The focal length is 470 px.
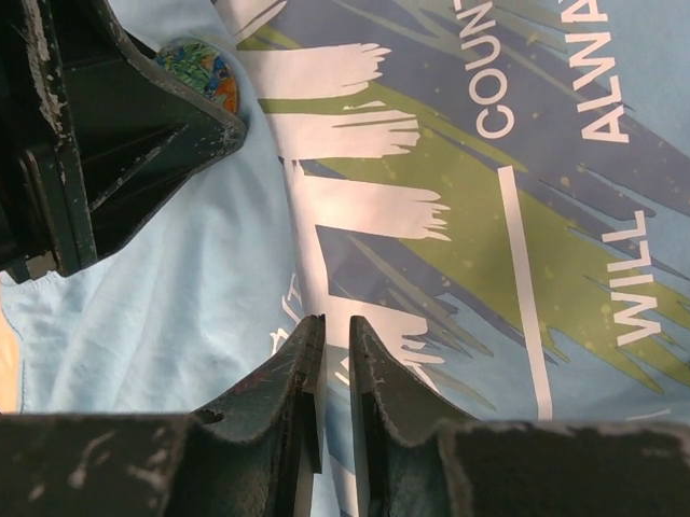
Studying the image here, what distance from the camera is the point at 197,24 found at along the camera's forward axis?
18.8 centimetres

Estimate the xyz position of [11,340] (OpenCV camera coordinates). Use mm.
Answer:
(-206, 51, 286)

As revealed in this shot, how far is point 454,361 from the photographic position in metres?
0.168

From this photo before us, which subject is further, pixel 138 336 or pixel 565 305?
pixel 138 336

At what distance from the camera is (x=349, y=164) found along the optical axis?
180 mm

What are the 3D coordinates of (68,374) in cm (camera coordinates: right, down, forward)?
(-15.3, 6.4, 25.6)

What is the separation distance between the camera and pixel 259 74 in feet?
0.639

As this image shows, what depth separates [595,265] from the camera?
146 millimetres

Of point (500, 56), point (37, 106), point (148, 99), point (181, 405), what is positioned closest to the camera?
point (37, 106)

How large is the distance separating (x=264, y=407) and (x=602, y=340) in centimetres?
11.8

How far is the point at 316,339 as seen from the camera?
0.402ft

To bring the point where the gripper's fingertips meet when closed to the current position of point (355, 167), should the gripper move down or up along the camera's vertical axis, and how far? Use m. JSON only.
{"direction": "up", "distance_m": 0.056}

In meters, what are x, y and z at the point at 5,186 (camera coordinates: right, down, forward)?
(-0.084, -0.018, 0.115)

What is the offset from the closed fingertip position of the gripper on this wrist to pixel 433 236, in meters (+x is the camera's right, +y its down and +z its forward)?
(0.035, -0.029, 0.019)

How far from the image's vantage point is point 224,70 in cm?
18.3

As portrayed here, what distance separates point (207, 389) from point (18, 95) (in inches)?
5.83

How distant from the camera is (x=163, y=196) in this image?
0.163m

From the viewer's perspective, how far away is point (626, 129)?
14.0 centimetres

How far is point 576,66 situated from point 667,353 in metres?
0.093

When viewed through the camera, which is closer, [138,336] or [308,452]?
[308,452]

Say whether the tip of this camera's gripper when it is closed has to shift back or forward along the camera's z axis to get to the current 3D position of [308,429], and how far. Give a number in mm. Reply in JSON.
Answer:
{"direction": "back", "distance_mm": 50}

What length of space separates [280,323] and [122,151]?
0.304ft

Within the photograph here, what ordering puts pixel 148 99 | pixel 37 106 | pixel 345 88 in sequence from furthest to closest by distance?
1. pixel 345 88
2. pixel 148 99
3. pixel 37 106

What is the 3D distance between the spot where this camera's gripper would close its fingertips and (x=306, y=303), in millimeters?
46

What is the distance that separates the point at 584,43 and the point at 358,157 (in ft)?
0.271

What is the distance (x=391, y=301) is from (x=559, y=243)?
6.1cm

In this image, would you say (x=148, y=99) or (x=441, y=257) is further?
(x=441, y=257)
